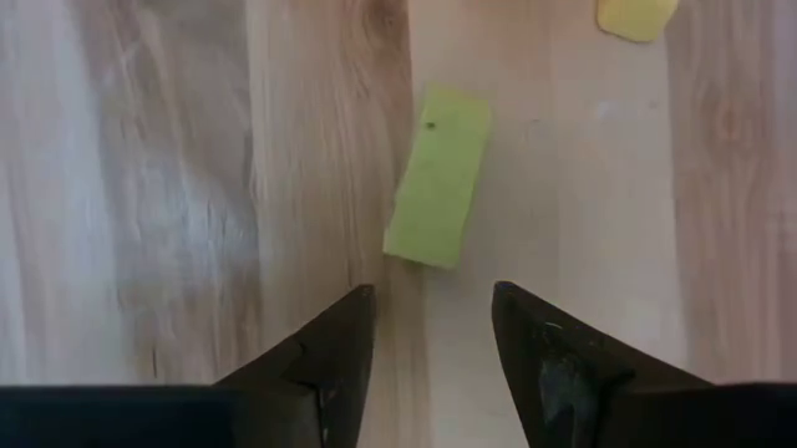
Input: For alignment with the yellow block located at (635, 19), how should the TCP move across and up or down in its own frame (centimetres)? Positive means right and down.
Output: [6.3, -7.4]
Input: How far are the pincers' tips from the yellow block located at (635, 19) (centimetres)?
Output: 10.6
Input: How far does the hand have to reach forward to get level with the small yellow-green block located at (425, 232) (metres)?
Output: 0.010
